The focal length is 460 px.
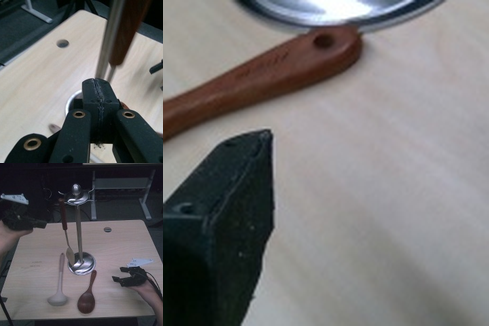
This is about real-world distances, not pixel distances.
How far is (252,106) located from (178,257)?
0.483 ft

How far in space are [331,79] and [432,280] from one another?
0.099 metres

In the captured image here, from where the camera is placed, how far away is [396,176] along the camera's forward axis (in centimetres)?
17.7

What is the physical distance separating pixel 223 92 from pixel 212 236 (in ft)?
0.471

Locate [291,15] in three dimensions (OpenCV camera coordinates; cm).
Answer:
(-1.7, -7.4, 22.9)

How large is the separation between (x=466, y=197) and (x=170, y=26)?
17.7cm

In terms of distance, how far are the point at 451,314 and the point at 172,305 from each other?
105 millimetres

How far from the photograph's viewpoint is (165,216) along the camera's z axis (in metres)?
0.063

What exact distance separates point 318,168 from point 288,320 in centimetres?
5.8

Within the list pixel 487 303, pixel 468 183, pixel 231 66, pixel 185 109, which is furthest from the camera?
pixel 231 66

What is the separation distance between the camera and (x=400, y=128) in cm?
18.8

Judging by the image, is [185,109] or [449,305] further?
[185,109]

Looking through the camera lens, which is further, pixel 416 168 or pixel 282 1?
pixel 282 1

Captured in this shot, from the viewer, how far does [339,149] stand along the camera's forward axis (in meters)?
0.188

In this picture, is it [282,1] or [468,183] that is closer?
[468,183]

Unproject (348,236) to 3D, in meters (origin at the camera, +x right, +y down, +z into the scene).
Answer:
(0.008, 0.026, 0.169)

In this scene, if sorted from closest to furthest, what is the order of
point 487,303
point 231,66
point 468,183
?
1. point 487,303
2. point 468,183
3. point 231,66

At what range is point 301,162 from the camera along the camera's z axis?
0.188 metres

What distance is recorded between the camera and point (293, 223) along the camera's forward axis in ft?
0.575

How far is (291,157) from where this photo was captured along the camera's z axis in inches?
7.47

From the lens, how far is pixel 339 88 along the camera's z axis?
8.03 inches

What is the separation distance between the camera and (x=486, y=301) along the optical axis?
0.148m

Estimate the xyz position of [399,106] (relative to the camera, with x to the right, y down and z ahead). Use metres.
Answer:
(0.031, -0.024, 0.193)
